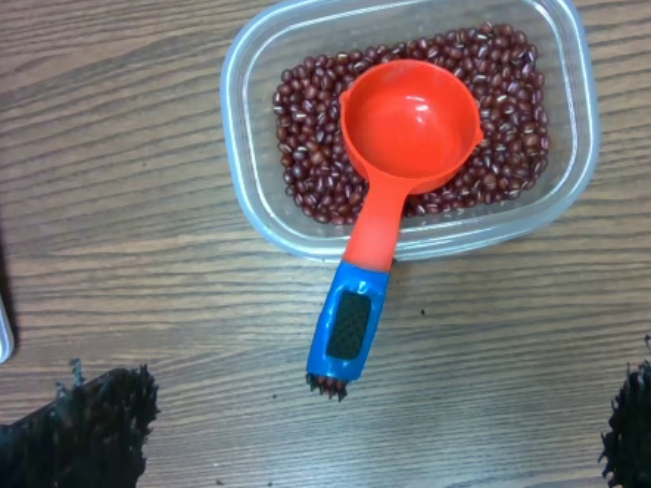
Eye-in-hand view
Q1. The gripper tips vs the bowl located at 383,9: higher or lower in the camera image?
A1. Lower

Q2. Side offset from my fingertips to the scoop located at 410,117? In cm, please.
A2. Right: 1.0 cm

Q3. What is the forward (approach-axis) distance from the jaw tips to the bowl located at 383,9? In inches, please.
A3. 6.4 in

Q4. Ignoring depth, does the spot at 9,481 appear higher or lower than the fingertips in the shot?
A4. Lower

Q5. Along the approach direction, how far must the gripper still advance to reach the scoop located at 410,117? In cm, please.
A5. 17.0 cm

